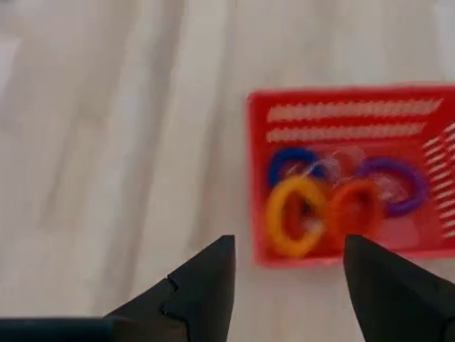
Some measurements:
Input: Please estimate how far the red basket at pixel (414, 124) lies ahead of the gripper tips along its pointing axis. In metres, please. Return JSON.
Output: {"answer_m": 0.160}
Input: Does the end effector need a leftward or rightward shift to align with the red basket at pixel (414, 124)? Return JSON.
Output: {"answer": "right"}
